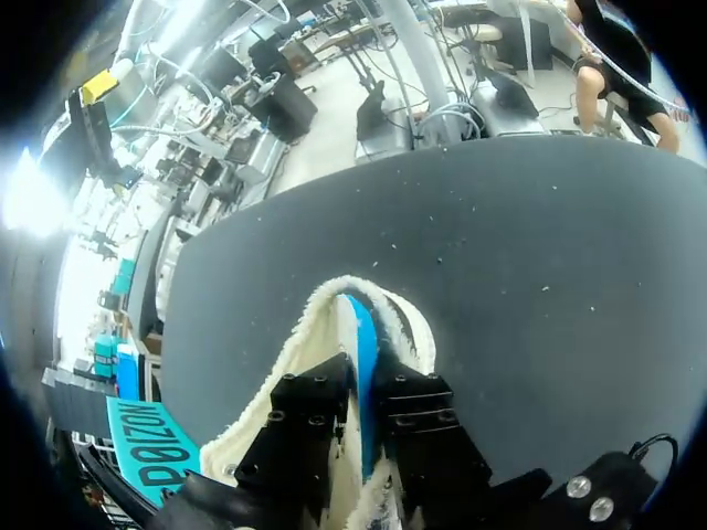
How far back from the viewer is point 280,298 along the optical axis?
211mm

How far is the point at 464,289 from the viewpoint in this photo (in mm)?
136

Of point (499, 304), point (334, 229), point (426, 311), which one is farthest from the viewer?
point (334, 229)

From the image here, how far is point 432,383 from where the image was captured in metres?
0.078

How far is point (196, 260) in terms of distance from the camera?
1.197ft

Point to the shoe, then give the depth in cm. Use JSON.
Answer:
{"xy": [315, 325], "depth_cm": 12.5}

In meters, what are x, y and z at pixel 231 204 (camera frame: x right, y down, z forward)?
(-1.196, -0.625, 1.859)

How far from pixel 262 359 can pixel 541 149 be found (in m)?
0.315

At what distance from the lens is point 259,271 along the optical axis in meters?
0.240

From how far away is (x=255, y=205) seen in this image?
0.296m

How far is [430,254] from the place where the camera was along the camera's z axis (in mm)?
154

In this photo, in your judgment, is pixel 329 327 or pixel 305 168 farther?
pixel 305 168

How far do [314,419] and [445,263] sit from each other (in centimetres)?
12.2

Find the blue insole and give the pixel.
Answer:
[361,337]

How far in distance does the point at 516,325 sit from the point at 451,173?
4.82 inches

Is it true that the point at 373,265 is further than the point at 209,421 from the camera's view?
No

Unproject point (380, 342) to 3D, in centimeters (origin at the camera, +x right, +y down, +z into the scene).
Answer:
(0.9, 3.2, 10.2)

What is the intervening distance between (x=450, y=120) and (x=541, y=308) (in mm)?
915

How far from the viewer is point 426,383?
0.079m
